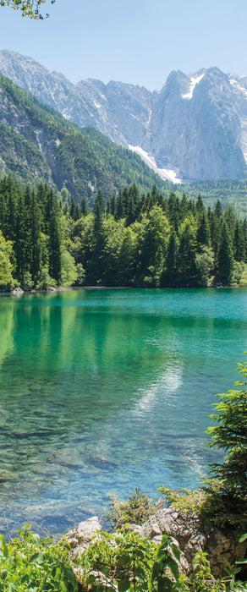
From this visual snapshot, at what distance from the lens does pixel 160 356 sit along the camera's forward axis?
2952cm

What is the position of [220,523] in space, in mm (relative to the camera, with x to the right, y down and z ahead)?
(1426, 3357, 6762)

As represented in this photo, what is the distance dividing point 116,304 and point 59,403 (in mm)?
49338

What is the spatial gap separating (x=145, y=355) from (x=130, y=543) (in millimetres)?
24639

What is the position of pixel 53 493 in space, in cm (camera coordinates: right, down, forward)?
(-165, 467, 1087)

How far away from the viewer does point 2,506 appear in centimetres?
1011

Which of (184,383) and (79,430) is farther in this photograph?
(184,383)

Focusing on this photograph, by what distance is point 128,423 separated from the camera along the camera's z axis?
53.7ft

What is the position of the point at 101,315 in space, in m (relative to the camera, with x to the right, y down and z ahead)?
(-2.54, 2.24, 54.12)

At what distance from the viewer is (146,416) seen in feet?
56.4

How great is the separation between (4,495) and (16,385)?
1148cm

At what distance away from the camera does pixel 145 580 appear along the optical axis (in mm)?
5008

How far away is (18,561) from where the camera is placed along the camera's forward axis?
4.88m

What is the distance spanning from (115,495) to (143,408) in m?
7.50

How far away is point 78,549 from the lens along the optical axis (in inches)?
261

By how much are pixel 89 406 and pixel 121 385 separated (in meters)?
3.78

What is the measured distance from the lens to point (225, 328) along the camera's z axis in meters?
42.3

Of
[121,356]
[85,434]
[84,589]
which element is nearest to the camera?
[84,589]

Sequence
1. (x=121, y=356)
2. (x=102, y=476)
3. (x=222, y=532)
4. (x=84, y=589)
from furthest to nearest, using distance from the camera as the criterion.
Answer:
(x=121, y=356), (x=102, y=476), (x=222, y=532), (x=84, y=589)

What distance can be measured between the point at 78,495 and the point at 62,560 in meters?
5.78

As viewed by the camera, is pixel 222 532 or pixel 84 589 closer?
pixel 84 589

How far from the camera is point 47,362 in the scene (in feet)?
91.0

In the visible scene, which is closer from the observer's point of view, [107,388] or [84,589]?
[84,589]
